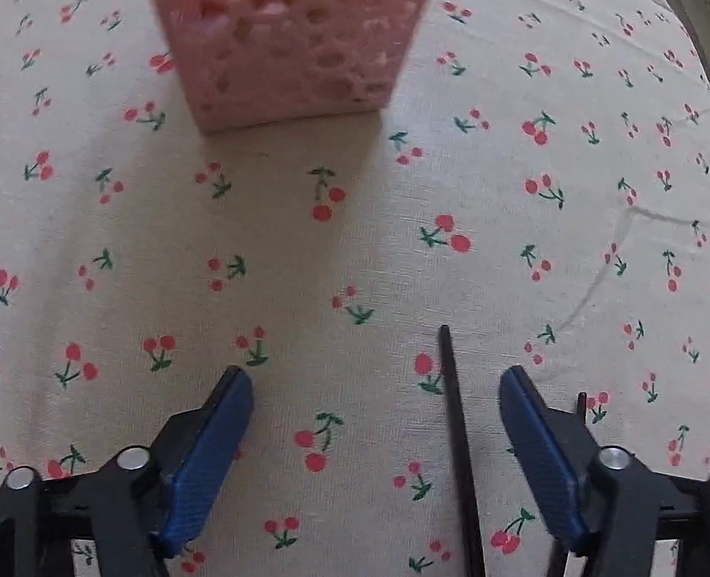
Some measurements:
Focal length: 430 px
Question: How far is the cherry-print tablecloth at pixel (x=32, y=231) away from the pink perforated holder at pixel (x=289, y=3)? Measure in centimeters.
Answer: 11.7 centimeters.

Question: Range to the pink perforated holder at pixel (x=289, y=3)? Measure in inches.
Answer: 3.3 inches.

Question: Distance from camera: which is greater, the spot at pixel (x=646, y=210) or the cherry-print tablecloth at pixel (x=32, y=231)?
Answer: The spot at pixel (x=646, y=210).

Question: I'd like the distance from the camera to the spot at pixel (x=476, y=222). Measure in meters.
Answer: 0.142 meters.

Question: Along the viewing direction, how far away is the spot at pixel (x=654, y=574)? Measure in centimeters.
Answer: 12.5 centimeters.

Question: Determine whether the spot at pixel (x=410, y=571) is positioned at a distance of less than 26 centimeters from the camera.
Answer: Yes.

